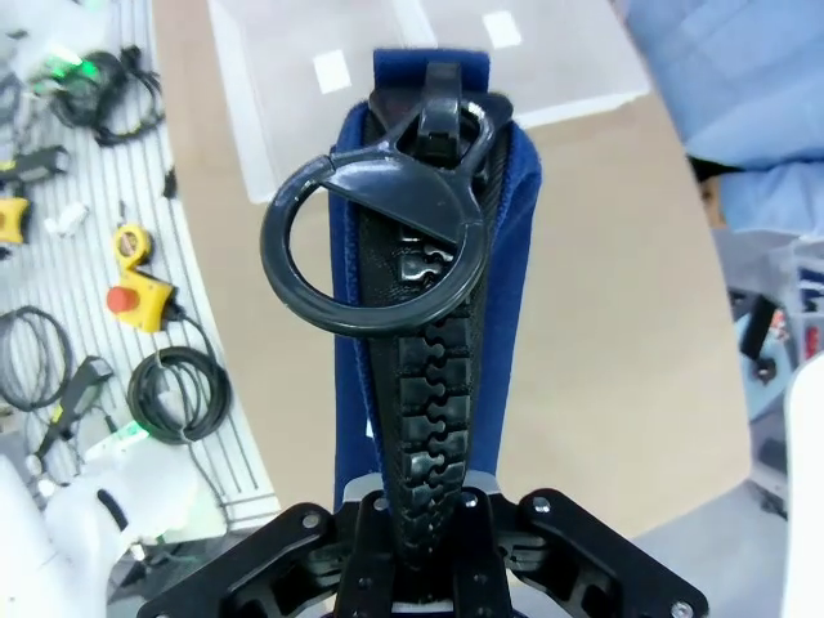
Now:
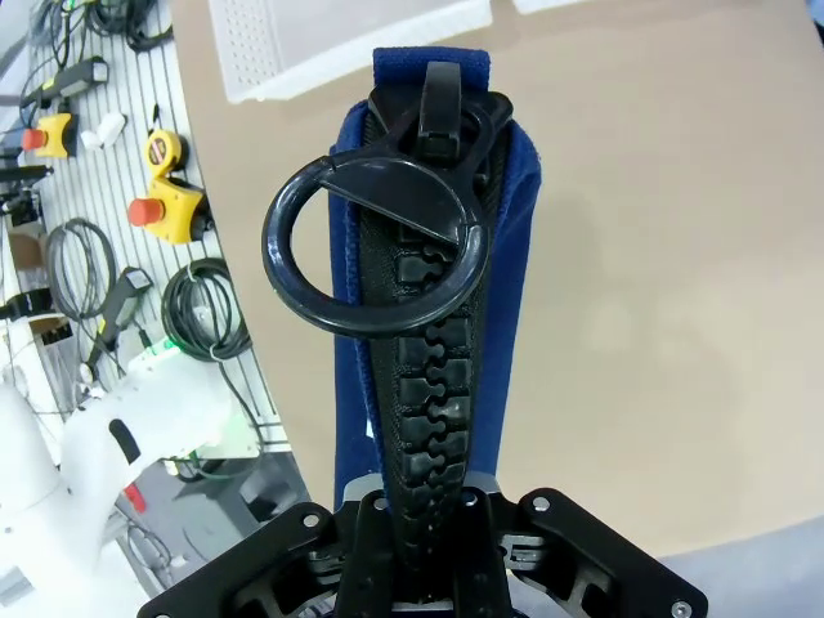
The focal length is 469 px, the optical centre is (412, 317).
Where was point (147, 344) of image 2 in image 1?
[113, 429]
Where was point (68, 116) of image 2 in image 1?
[26, 202]
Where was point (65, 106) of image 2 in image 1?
[20, 191]
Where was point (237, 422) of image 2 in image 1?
[204, 504]
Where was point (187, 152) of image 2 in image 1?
[153, 248]
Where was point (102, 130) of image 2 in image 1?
[63, 219]
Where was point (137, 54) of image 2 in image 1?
[101, 149]
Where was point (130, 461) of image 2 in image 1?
[121, 530]
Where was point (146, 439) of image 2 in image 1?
[131, 514]
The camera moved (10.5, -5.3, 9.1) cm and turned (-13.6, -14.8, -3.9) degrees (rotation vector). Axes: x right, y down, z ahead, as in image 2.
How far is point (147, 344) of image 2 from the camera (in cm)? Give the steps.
Same point in image 1: (113, 429)
Lens distortion: too large to triangulate
Depth by eye ≈ 62.3 cm
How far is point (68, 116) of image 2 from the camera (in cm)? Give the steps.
Same point in image 1: (26, 202)
Lens distortion: too large to triangulate
Depth by eye ≈ 60.9 cm
